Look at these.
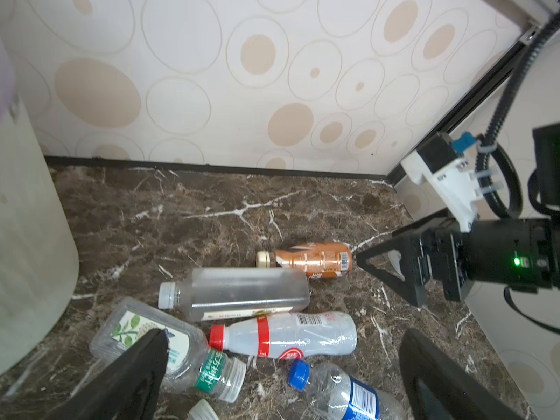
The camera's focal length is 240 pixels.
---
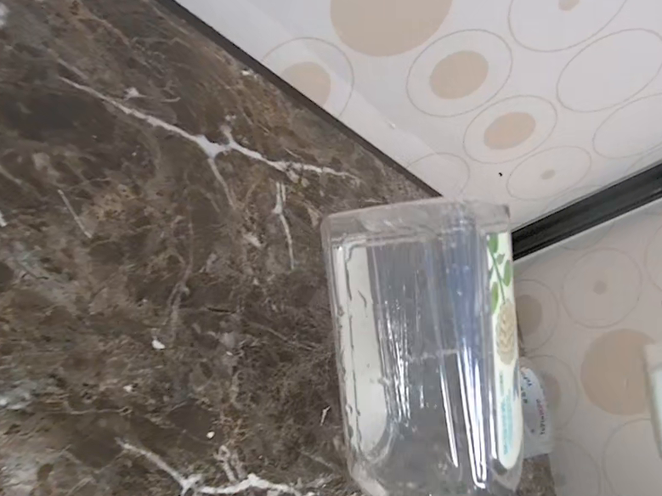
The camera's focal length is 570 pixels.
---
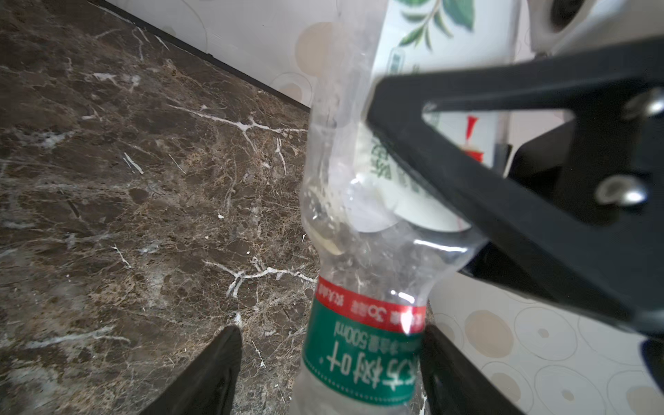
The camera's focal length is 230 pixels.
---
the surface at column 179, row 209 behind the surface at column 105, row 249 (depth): 5 cm.
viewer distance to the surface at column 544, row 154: 10 cm.
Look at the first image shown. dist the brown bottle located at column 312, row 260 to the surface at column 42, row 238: 32 cm.
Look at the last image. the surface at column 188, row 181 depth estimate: 29 cm.
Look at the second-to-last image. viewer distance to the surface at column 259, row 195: 44 cm.
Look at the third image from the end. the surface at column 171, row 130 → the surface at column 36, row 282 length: 31 cm.
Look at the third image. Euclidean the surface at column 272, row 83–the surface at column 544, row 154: 48 cm.
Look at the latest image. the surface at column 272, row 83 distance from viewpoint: 48 cm.
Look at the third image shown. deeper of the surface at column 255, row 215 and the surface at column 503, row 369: The surface at column 503, row 369.
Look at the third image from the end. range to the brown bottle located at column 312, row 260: 39 cm.
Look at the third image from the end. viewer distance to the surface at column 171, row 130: 44 cm.
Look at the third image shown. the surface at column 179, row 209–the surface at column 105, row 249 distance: 7 cm.
